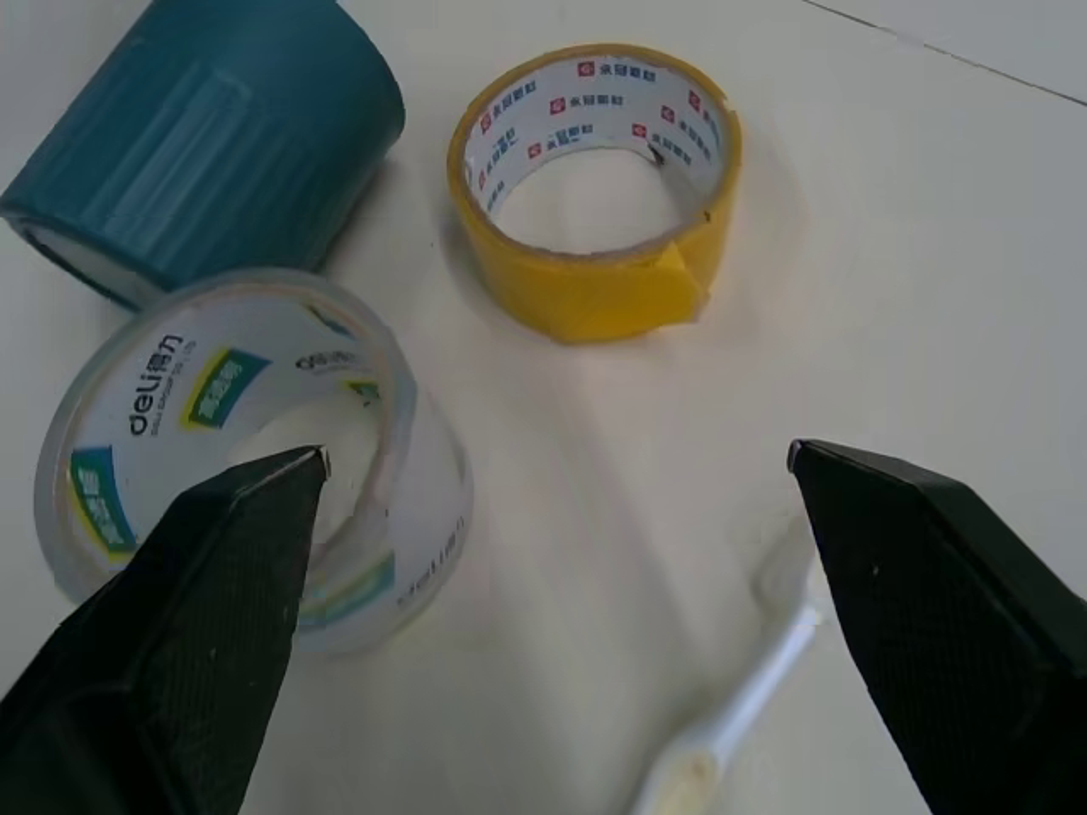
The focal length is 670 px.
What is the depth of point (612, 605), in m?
0.171
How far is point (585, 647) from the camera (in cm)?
16.7
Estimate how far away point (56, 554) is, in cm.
13.2
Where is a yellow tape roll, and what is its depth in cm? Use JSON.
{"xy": [583, 97], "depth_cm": 20.9}
